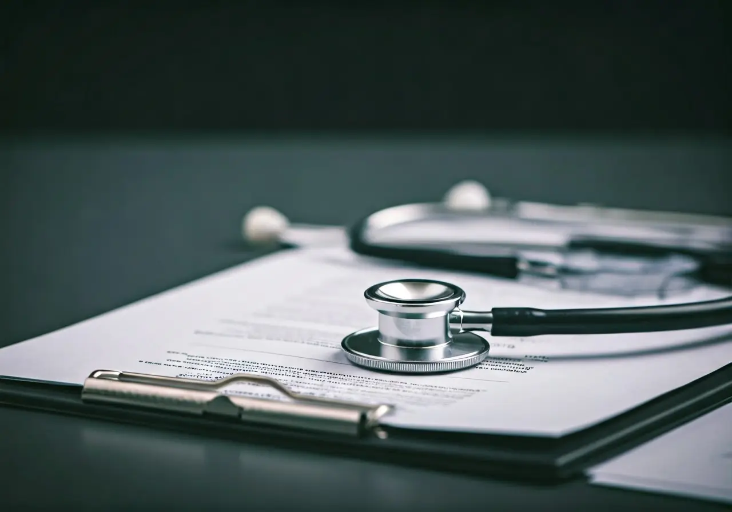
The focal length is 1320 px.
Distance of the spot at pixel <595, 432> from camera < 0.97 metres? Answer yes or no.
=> yes
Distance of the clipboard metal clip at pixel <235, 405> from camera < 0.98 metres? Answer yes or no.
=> yes
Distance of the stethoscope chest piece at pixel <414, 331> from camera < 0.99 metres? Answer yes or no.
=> yes
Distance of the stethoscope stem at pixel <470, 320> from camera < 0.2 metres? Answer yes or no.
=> no
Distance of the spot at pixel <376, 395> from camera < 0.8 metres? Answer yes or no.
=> yes
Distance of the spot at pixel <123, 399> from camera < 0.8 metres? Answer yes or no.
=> yes
